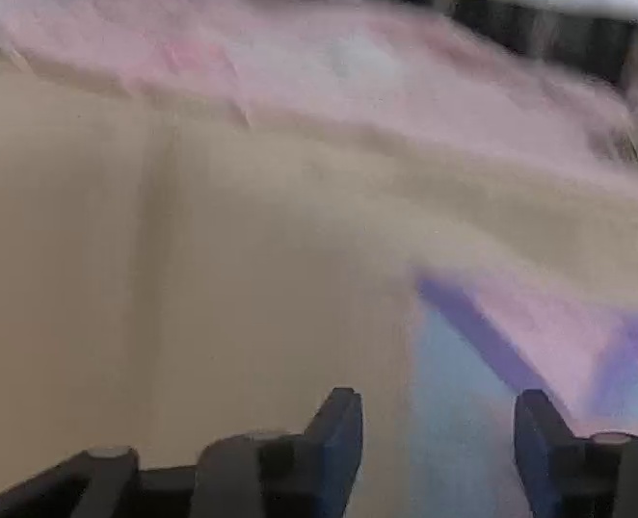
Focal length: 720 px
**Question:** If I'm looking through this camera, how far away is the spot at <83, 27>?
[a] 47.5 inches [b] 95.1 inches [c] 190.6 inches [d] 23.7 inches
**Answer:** [d]

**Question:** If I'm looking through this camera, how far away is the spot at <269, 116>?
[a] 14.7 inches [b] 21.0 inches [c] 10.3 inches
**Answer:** [b]

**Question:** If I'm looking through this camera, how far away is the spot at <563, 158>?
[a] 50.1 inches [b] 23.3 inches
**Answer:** [b]

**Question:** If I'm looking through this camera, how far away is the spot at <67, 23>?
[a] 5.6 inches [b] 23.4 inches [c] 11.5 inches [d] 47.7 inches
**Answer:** [b]

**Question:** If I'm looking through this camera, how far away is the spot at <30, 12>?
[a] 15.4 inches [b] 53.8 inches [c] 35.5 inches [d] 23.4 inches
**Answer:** [d]

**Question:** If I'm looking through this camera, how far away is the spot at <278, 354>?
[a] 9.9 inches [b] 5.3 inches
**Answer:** [a]

